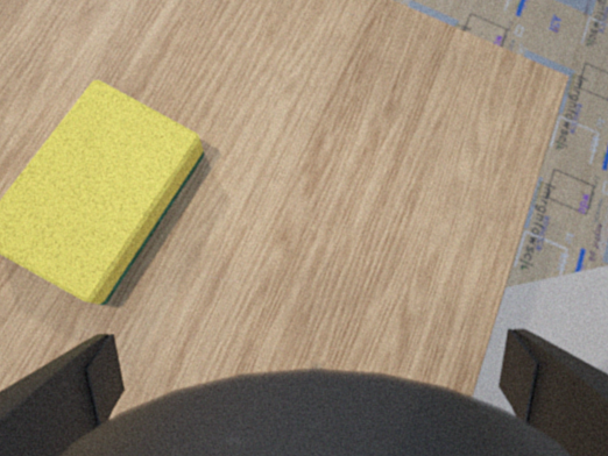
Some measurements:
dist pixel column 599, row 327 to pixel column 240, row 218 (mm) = 518
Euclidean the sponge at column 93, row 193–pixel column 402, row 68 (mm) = 221
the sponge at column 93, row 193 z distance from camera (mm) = 241
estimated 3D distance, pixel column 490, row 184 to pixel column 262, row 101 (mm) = 164
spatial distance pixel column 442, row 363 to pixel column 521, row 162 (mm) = 149
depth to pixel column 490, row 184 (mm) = 296
